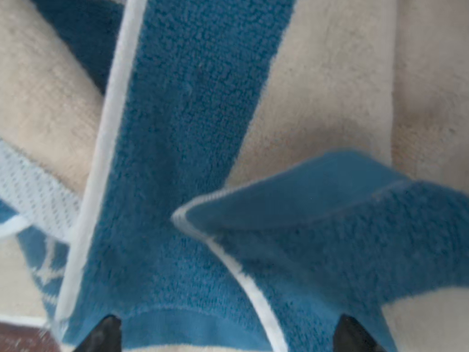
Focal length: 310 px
Along the gripper's own axes, the towel near (315, 119) is offset from the fingertips by 0.033 m right, 0.050 m up and 0.037 m forward.
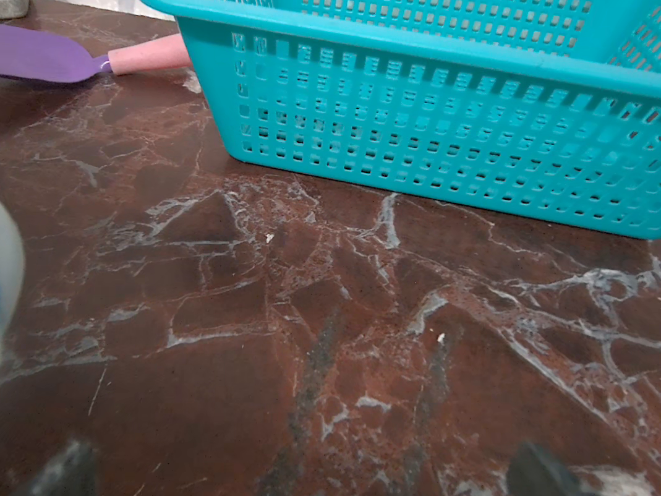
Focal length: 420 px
Along the gripper's own axes, the pink handle near (162, 54) is offset from the fingertips by 0.104 m left, 0.050 m up and 0.293 m forward.
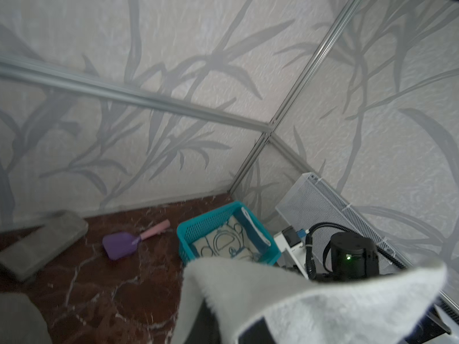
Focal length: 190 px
Along the gripper's own axes, the grey towel near (1, 318) is offset from the fingertips by 0.331 m left, 0.217 m down and 0.104 m forward.
